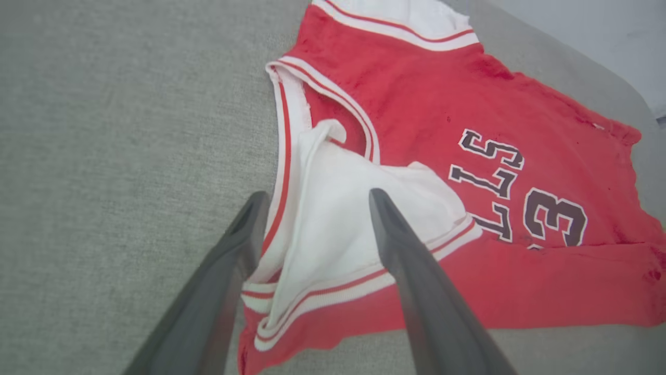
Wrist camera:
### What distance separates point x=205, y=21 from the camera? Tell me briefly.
Depth: 18.7 cm.

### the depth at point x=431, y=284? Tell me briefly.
Estimated at 6.5 cm.

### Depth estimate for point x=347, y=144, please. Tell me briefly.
About 18.2 cm.

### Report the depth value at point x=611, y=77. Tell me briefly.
Around 42.1 cm.

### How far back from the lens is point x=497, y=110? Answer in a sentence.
It's about 24.7 cm away.

